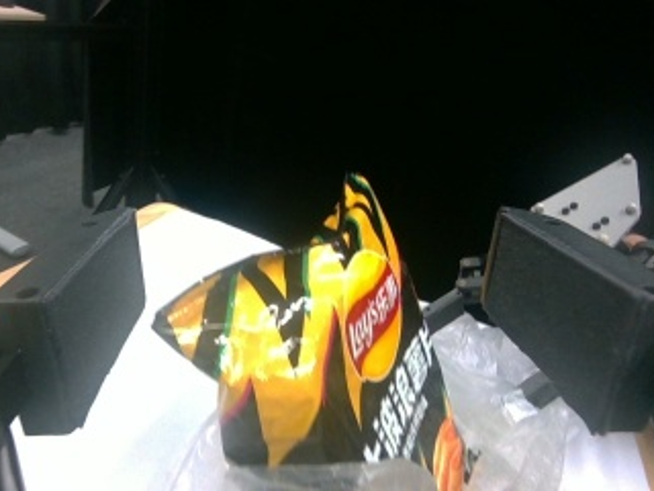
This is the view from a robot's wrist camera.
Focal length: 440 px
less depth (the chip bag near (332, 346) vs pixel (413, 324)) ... chip bag near (332, 346)
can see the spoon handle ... No
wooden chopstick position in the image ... Can't see any wooden chopstick
